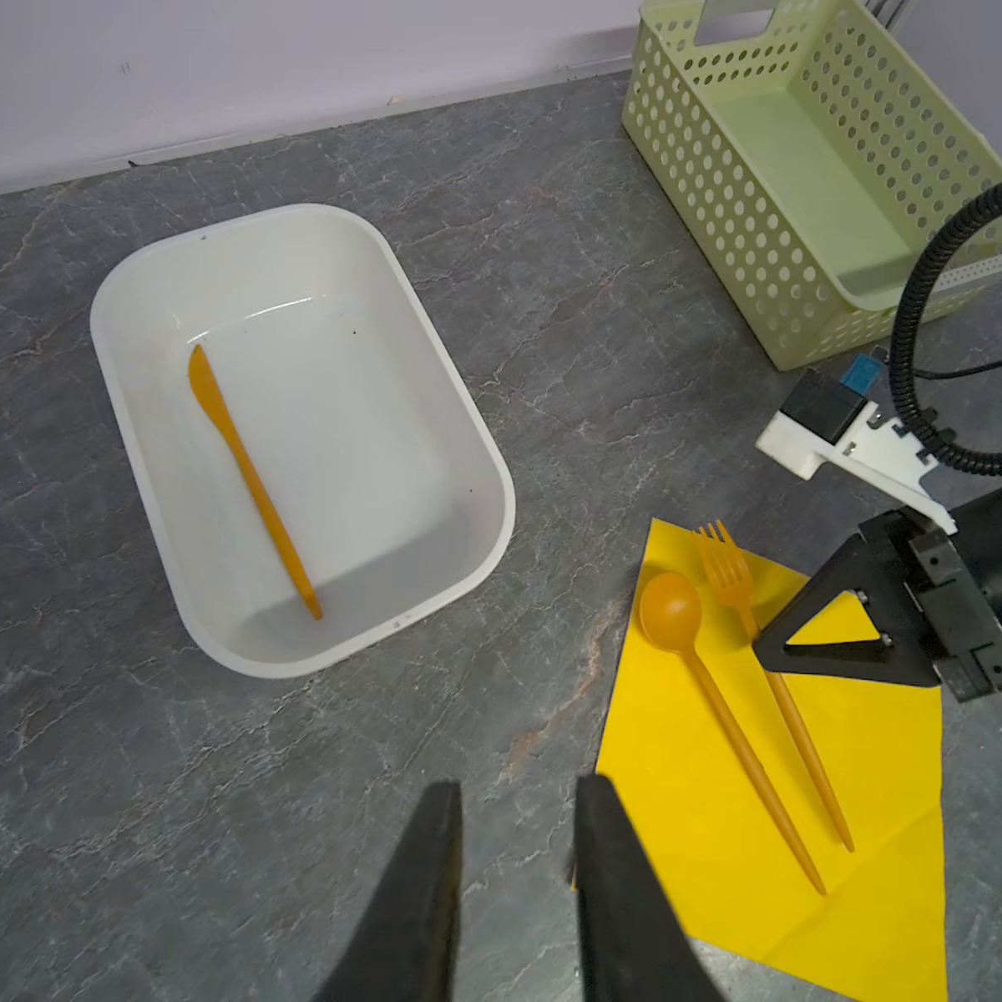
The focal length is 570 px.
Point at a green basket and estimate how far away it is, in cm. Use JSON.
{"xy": [812, 154], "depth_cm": 52.1}
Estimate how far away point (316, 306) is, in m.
0.39
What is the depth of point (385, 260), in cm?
33.6
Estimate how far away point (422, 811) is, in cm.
8.4
